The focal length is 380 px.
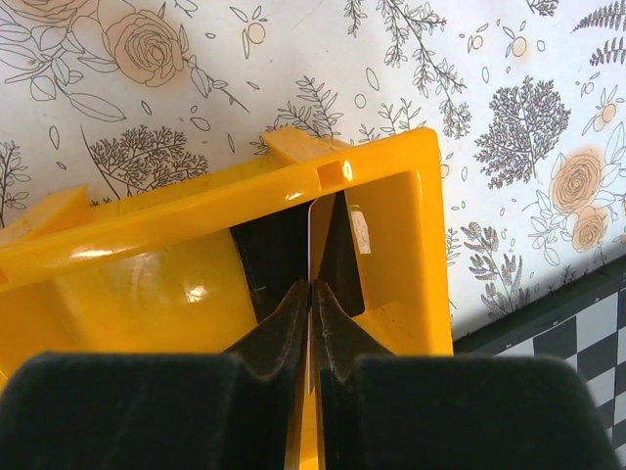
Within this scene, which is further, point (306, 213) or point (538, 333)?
point (538, 333)

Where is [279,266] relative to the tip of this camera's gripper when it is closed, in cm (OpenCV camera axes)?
(-1.5, -0.6, 3.9)

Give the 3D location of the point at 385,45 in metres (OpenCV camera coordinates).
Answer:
(0.033, -0.089, 0.176)

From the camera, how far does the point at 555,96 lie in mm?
212

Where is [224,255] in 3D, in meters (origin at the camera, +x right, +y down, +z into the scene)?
(-0.043, 0.008, 0.186)

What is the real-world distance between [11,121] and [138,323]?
100mm

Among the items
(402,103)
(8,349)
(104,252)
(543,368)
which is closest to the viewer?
(543,368)

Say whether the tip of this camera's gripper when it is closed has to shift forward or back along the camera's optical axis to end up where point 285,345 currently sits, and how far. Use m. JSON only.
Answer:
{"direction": "back", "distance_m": 0.064}

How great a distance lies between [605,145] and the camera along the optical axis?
23.5 cm

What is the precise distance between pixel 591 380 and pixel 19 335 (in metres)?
0.356

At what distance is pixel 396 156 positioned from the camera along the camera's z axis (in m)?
0.111

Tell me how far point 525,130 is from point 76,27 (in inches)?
8.71

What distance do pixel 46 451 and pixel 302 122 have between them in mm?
165

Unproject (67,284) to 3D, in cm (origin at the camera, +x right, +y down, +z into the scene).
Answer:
(-11.0, 2.0, 17.0)

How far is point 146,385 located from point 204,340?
0.177 meters

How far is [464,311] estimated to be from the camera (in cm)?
25.1

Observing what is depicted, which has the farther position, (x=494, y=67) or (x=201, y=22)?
(x=494, y=67)

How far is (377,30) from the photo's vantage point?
172mm

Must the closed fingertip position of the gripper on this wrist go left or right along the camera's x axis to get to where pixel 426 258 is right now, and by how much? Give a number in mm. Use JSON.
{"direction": "right", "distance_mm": 39}

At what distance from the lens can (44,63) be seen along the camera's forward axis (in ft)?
0.466

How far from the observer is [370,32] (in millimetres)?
172

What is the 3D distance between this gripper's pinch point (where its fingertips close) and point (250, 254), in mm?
45

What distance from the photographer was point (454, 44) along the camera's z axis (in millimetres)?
185

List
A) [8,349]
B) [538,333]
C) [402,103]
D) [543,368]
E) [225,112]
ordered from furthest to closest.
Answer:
[538,333], [402,103], [225,112], [8,349], [543,368]

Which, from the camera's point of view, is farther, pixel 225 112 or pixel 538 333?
pixel 538 333

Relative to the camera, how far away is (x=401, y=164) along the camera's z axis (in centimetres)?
11.2

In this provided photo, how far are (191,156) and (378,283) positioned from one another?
10.4 centimetres
